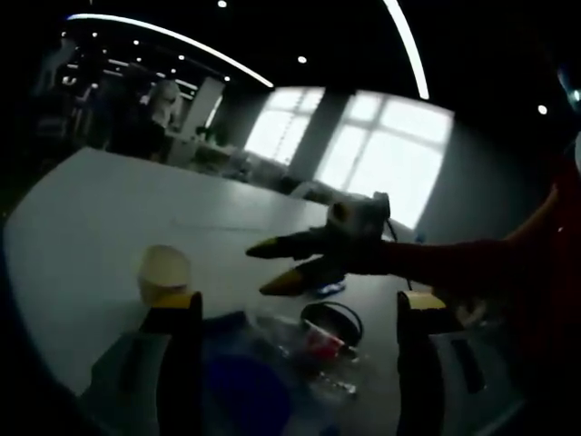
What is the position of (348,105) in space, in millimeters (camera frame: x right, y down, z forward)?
(833, -1787, 2795)

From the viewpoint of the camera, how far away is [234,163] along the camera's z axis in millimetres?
2603

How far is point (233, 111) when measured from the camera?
517.1 centimetres

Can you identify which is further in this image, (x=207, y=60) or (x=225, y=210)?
(x=207, y=60)

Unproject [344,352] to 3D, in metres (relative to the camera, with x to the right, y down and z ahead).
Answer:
(0.057, 0.173, 0.187)

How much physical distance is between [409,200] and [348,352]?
93.45 inches

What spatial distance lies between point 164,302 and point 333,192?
2832 millimetres

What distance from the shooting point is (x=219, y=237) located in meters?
0.43

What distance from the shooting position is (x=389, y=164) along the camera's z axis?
2.33 metres

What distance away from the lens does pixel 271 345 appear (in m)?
0.20

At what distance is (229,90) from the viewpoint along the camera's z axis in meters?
4.72

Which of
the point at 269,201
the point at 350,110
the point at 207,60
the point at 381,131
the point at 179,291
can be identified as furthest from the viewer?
the point at 207,60

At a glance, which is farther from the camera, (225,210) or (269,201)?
(269,201)

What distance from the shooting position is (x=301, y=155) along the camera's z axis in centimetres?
331.1

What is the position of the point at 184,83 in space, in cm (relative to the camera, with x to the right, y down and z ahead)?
(-320.3, -365.3, 380.2)

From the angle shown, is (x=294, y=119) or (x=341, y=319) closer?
(x=341, y=319)

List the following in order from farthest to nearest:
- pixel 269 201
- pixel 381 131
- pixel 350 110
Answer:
pixel 350 110, pixel 381 131, pixel 269 201

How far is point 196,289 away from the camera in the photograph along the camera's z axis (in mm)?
249

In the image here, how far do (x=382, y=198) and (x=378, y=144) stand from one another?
8.582ft

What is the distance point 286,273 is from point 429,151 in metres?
2.59

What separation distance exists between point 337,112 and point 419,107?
1.41 m

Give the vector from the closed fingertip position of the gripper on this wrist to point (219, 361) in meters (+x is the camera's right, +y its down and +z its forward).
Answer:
(-0.083, 0.110, 0.025)

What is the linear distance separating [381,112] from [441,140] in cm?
101.1

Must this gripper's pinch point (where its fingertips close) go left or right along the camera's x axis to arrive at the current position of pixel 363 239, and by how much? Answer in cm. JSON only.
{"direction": "right", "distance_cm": 9.1}

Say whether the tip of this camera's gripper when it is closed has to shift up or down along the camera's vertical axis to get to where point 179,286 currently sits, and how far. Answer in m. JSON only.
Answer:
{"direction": "down", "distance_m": 0.021}

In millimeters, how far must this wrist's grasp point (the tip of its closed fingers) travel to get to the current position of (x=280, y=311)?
206

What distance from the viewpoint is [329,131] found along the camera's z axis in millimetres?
2989
